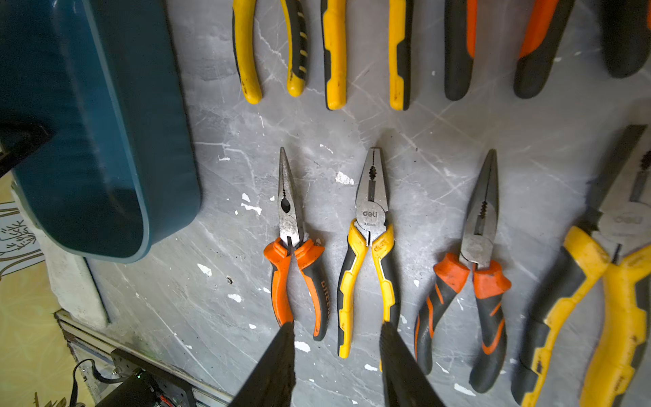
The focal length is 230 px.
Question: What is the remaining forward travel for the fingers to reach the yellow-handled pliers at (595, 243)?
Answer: 0.039 m

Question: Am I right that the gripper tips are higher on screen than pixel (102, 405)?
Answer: yes

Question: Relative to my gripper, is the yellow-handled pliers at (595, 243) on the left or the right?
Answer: right

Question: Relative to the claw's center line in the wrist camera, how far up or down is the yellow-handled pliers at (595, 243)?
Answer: up 0.016 m

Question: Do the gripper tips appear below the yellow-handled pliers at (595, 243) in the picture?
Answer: yes

